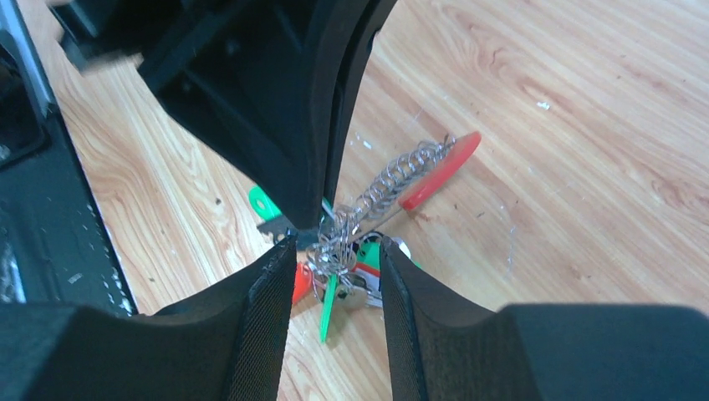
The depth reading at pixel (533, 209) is 263 mm.
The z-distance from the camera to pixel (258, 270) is 105 mm.
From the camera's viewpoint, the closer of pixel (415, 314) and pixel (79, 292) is pixel (415, 314).
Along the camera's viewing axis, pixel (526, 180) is 274 mm out.
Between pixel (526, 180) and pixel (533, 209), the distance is 25 mm.
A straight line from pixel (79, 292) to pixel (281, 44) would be 267 mm long.
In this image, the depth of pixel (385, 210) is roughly 267 mm.
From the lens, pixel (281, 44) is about 101 mm away.
